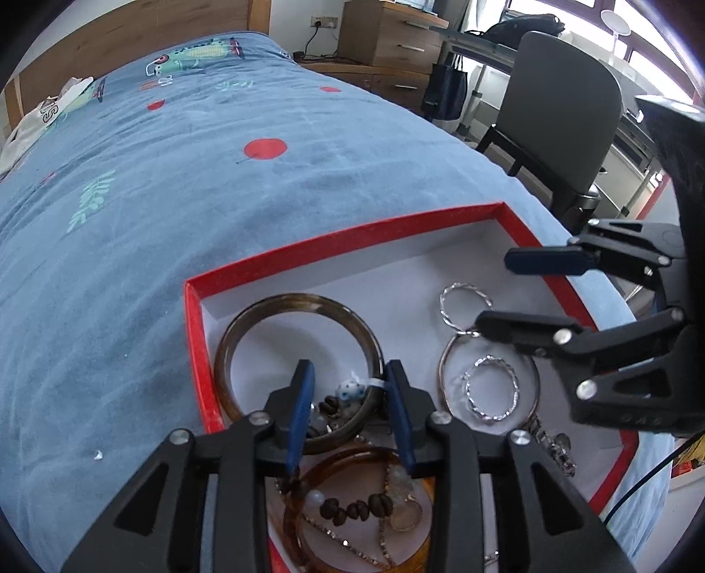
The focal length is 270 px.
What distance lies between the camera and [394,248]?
0.504 ft

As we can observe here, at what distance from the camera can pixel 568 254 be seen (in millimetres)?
112

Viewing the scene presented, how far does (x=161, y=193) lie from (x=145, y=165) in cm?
8.1

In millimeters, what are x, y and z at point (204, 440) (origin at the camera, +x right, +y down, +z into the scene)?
(-45, 45, 67)

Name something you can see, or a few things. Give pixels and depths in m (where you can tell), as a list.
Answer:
- thin metal bangle (442, 365)
- blue patterned cover (220, 176): 0.197 m
- dark brown bangle (246, 322)
- dark chair (564, 110)
- white floor (411, 286): 0.158 m
- brown bead bracelet (352, 509)

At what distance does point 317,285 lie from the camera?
0.482 feet

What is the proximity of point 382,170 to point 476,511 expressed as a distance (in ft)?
0.79

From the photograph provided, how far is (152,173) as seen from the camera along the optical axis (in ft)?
0.64

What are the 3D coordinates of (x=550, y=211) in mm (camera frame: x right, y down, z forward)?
(643, -271, 655)

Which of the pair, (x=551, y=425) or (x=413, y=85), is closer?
(x=551, y=425)

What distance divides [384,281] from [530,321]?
85mm

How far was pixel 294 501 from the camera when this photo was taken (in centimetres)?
8.3

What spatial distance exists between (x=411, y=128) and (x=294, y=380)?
14.09 inches

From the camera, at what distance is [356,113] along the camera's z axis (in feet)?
1.05

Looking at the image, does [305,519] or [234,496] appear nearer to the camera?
[234,496]

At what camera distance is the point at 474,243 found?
0.585 ft

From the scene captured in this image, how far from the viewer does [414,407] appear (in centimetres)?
8.2

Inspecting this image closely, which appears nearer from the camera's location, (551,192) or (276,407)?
(276,407)
